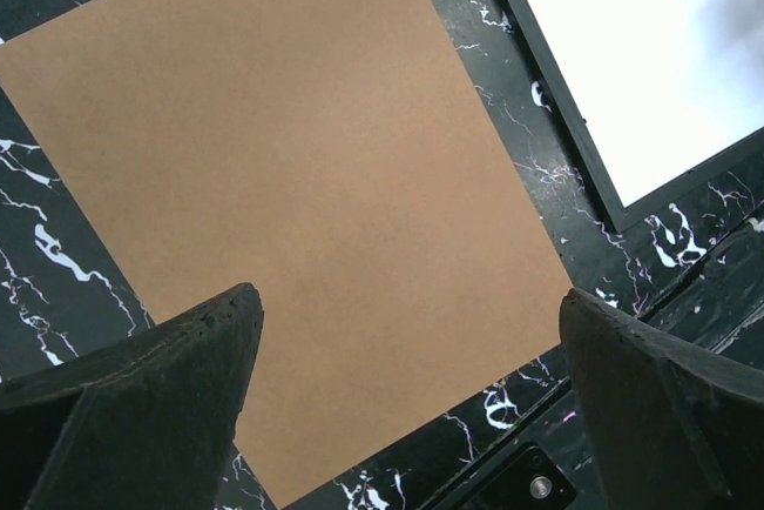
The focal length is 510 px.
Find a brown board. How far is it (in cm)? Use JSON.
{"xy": [248, 102], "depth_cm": 37.8}
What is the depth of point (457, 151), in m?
0.41
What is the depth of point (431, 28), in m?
0.39
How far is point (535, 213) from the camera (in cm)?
42.0
